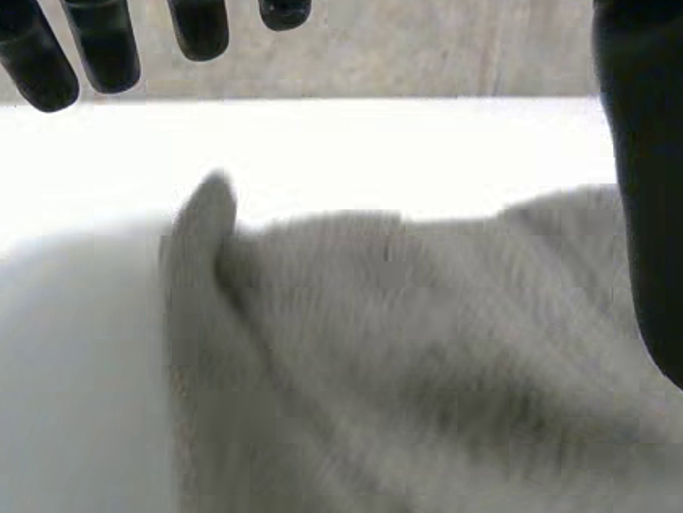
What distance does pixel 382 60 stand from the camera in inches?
21.36

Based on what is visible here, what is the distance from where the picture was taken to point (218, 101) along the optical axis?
0.511 m

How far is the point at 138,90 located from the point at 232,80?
7.5 cm

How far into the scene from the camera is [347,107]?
1.662 feet

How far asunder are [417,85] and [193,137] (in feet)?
0.779

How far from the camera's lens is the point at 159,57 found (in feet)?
1.614

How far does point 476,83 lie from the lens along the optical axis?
0.574 m

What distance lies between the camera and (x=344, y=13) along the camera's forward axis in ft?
1.704

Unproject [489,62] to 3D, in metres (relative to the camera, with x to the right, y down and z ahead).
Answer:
(0.129, -0.171, 0.570)

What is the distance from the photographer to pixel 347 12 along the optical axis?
0.519 m

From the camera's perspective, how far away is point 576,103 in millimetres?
572

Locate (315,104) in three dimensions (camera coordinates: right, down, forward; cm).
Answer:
(-2.1, -12.2, 51.5)

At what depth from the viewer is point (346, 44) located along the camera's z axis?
52.9 cm

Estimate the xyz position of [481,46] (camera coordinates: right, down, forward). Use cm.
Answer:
(12.0, -18.2, 56.2)
